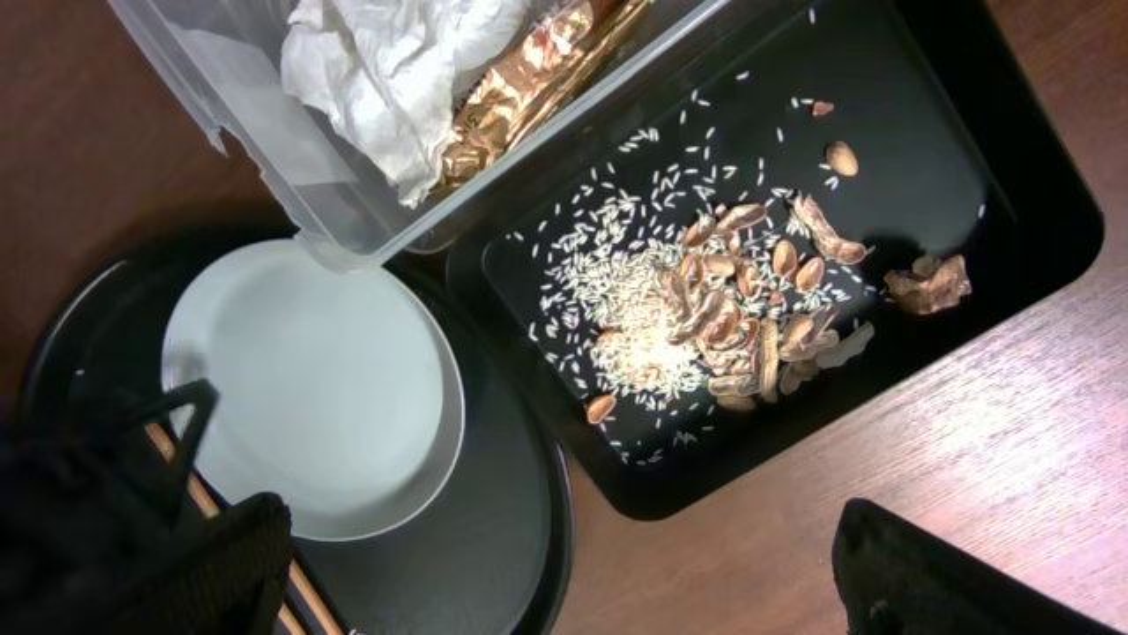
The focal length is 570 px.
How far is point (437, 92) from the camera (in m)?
0.27
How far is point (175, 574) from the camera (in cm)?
6.8
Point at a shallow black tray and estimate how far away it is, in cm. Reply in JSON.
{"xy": [899, 141], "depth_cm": 30.3}
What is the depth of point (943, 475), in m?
0.34
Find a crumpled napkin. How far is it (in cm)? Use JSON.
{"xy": [397, 71], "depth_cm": 26.6}
